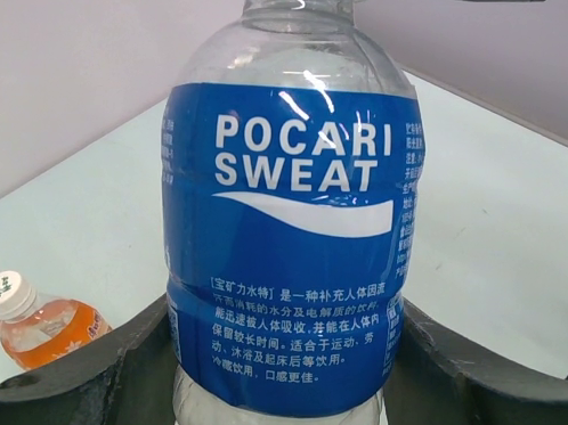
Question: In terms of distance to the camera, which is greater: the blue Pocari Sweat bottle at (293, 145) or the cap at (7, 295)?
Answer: From the camera's viewpoint, the farther of the blue Pocari Sweat bottle at (293, 145) and the cap at (7, 295) is the cap.

